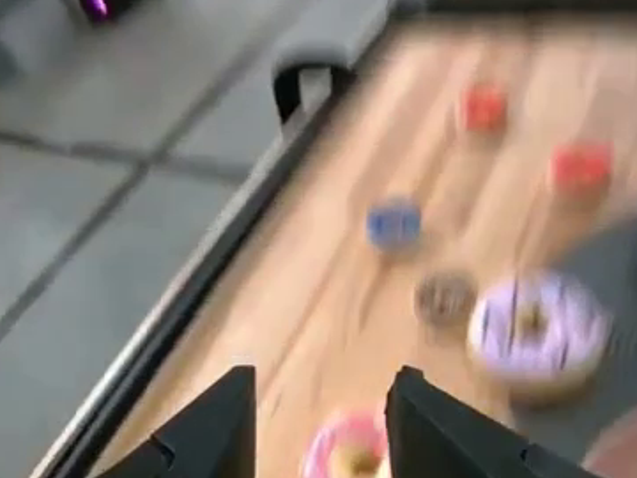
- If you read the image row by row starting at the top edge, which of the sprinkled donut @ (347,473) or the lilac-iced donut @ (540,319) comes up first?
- the lilac-iced donut
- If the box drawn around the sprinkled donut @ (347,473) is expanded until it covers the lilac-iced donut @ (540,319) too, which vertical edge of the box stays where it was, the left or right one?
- left
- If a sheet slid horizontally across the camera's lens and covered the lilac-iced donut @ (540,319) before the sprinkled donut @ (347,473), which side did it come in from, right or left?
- right
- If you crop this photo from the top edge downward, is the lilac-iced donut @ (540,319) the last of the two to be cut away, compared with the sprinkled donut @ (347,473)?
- no
